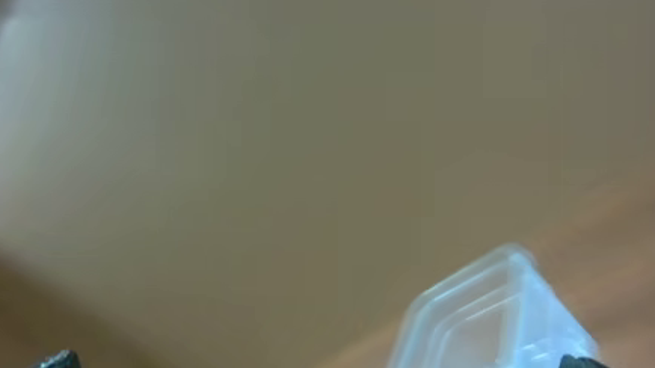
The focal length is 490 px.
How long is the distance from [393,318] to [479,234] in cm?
21.0

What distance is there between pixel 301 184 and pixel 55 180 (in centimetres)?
47.0

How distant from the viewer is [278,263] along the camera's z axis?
783 mm

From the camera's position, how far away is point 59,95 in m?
0.77

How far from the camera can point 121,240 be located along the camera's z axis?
876 millimetres

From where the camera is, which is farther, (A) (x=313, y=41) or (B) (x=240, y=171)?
(B) (x=240, y=171)

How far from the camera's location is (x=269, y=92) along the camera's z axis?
651 mm

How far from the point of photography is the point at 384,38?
0.57m

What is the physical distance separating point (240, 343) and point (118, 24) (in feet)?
1.88

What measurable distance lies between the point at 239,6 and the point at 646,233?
51.0cm

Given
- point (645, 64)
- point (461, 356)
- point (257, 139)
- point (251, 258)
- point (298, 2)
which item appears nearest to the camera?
point (461, 356)

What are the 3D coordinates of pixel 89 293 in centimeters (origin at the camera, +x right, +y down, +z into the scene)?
(-47.5, 21.9, 97.6)

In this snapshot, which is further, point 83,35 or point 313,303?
point 313,303

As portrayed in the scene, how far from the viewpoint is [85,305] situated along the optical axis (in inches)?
39.37

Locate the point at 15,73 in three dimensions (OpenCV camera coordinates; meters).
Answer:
(-0.492, -0.175, 0.778)

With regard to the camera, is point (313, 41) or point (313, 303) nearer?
point (313, 41)

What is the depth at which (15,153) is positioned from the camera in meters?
0.86

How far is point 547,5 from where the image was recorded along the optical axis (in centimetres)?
50.0

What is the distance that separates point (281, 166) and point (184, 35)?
21.6cm

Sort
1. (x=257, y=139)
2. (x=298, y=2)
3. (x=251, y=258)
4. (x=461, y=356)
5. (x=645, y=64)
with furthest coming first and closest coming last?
1. (x=251, y=258)
2. (x=257, y=139)
3. (x=298, y=2)
4. (x=645, y=64)
5. (x=461, y=356)

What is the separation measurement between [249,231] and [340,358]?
26.3 centimetres

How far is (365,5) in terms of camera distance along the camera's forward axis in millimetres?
560

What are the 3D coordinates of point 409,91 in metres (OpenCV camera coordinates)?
(0.099, -0.111, 0.588)
